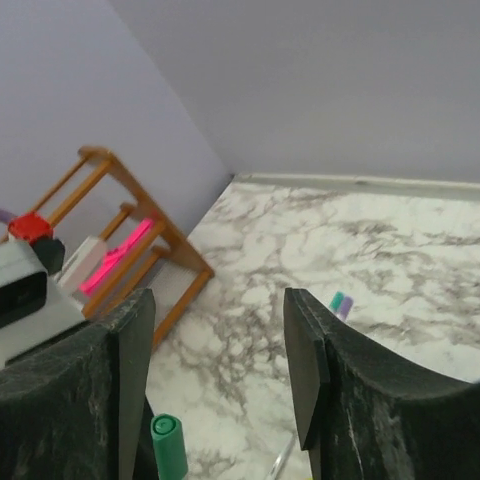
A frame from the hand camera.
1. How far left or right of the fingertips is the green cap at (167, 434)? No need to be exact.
left: 2 cm
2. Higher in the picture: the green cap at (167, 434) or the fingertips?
the fingertips
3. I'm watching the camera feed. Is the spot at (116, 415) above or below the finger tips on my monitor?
below
